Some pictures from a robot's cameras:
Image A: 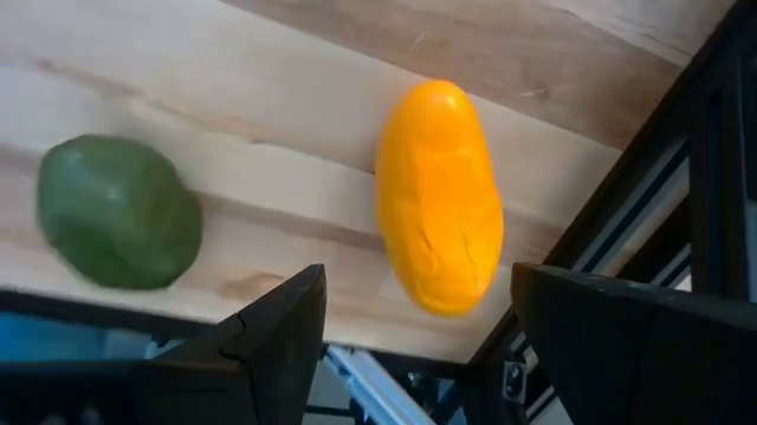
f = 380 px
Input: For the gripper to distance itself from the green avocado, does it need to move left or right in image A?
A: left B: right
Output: B
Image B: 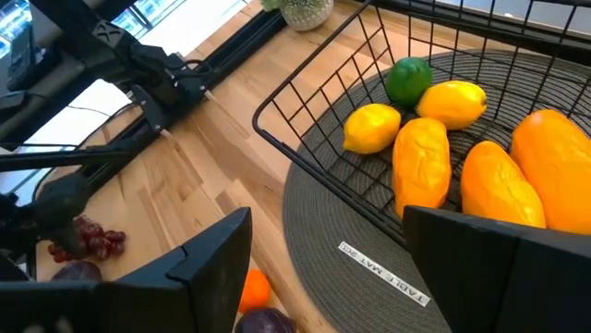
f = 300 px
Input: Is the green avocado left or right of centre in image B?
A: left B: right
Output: B
